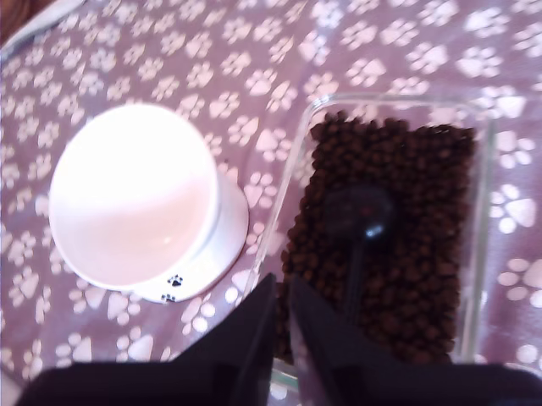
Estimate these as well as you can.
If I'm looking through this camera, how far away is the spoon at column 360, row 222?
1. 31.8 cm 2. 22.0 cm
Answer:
2
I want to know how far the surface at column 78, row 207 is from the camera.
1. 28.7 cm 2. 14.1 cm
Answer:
1
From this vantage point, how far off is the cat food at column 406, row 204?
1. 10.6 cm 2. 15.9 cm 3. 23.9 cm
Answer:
3
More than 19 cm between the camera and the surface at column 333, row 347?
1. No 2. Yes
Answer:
1
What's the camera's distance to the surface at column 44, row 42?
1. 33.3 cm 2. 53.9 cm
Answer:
2
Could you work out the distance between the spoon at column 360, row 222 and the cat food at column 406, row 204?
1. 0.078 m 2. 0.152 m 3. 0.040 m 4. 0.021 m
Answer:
3
